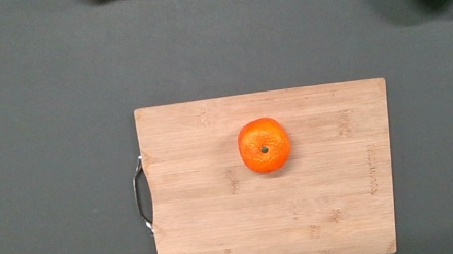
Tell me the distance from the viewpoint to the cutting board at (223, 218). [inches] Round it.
22 in or so.
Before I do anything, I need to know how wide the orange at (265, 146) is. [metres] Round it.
It measures about 0.06 m.
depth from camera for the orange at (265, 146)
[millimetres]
About 476 mm from the camera.
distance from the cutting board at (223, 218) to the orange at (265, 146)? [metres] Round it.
Best guess: 0.13 m.
